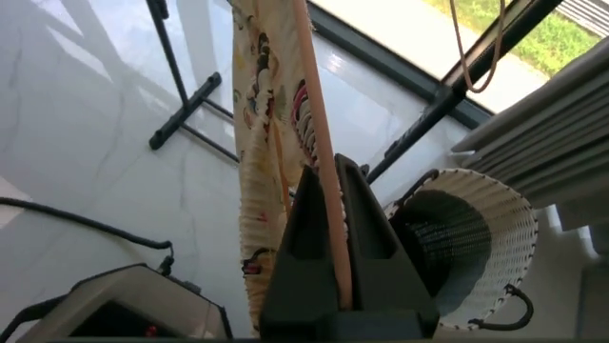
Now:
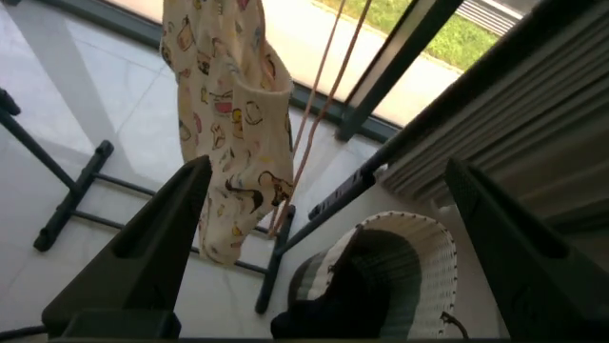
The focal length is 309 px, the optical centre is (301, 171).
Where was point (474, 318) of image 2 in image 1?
[537, 326]
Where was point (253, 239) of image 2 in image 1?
hidden
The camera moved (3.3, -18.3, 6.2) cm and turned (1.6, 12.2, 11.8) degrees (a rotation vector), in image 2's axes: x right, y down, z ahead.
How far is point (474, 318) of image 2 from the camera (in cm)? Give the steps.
Match in image 1: (537, 326)
Lens distortion: small
With the camera's turn undone = (537, 326) rotated by (-1.6, -12.2, -11.8) degrees = (471, 276)
Parallax in y = 276 - 318 = -42 px
Pixels from centre = 276 - 171 = 105 px
Depth = (focal length × move down - pixels from centre × move ahead) / parallax = (309 × (-18.3) - 105 × 6.2) / (-42) = (-5654.7 - 651) / (-42) = -6305.7 / (-42) = 150.1 cm
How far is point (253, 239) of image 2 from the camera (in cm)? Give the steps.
Match in image 1: hidden, so can't triangulate
Estimated depth ≈ 134.3 cm
